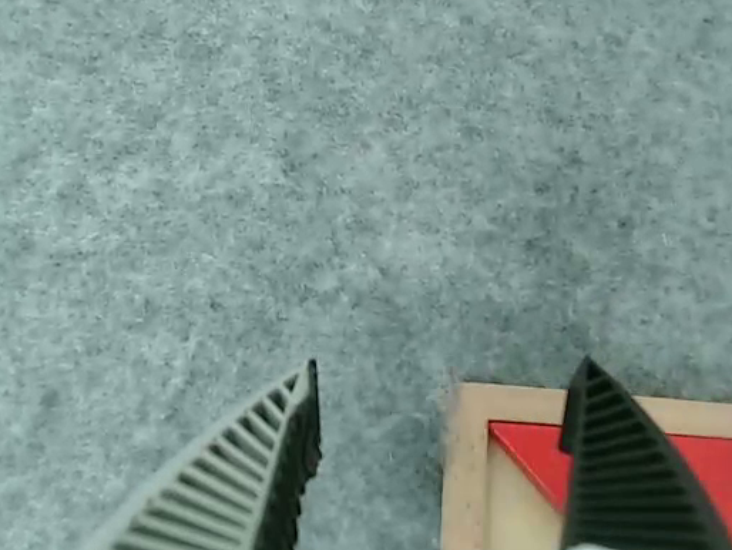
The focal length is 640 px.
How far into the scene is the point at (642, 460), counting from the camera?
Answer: 9.6 centimetres.
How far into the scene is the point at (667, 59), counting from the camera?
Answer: 21.9 centimetres.
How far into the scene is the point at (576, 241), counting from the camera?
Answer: 20.0 centimetres.
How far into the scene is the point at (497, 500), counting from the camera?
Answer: 17.7 centimetres.
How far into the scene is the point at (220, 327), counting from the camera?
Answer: 18.1 centimetres.
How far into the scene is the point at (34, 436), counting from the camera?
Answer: 17.1 centimetres.
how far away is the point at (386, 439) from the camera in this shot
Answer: 17.8 centimetres.
